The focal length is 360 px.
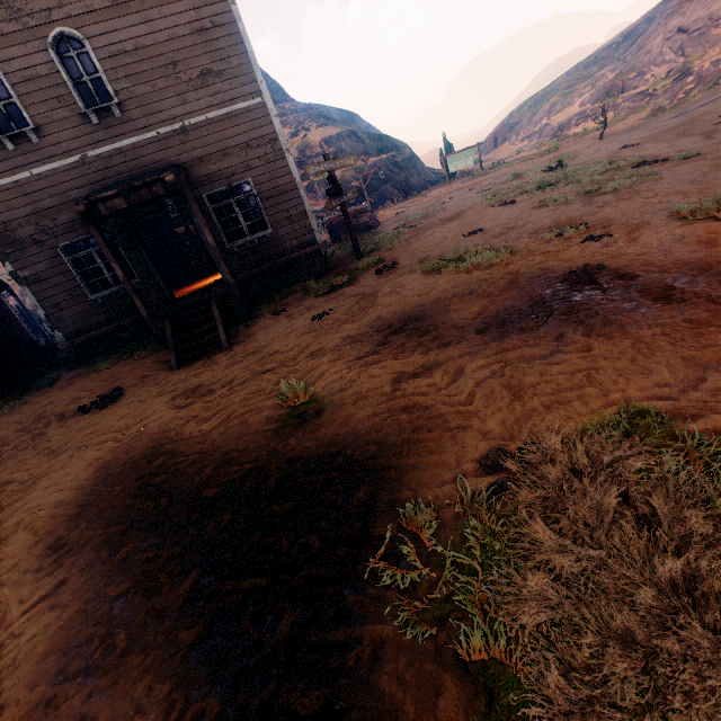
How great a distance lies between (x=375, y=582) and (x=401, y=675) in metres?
0.50

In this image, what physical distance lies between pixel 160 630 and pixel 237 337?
270 inches

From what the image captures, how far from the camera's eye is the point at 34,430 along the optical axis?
7.12 metres

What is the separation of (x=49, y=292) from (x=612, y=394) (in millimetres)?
12730

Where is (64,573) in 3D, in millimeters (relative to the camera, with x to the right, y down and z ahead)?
(-2624, 1895, 3199)

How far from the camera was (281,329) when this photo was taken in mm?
7965

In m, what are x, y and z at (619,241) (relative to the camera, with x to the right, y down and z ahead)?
(4.35, -2.00, 6.06)

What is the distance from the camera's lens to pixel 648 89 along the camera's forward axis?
2806cm

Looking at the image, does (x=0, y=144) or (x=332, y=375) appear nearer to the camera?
(x=332, y=375)

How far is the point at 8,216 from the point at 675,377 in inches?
530

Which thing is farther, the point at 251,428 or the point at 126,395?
the point at 126,395

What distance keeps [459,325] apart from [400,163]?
30.6 m

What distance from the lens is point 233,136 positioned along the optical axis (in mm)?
9852

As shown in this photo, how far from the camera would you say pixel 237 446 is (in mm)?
4152

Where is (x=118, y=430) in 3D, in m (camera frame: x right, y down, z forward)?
(-3.91, 1.14, 5.84)

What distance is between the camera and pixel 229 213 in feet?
53.3

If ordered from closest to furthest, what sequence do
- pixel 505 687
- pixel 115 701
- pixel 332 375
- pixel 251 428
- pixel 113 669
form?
pixel 505 687, pixel 115 701, pixel 113 669, pixel 251 428, pixel 332 375

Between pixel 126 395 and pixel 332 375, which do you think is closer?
pixel 332 375

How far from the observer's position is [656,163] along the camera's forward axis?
10656mm

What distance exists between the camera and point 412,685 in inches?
66.4

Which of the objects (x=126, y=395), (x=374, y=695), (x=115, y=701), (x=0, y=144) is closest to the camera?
(x=374, y=695)

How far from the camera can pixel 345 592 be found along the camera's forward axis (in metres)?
2.21

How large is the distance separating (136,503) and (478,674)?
364 centimetres
